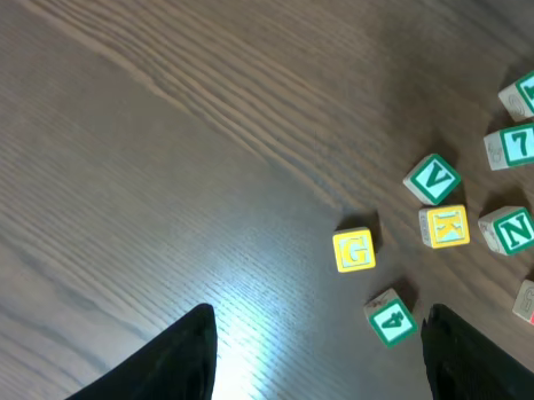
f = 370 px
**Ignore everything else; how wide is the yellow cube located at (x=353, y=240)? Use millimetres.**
31

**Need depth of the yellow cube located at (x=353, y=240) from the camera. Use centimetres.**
29.3

